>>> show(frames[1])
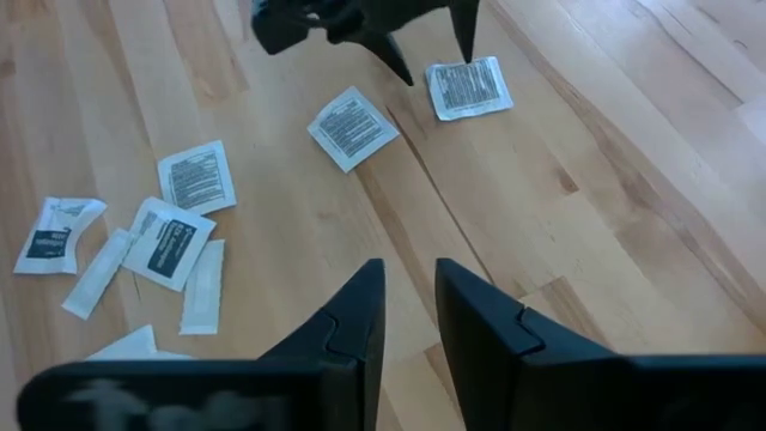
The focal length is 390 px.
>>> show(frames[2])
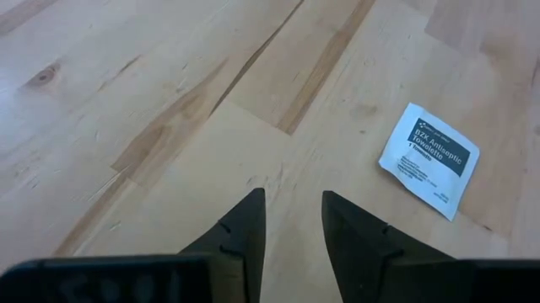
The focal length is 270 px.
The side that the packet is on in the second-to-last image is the left.
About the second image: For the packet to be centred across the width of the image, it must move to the left.
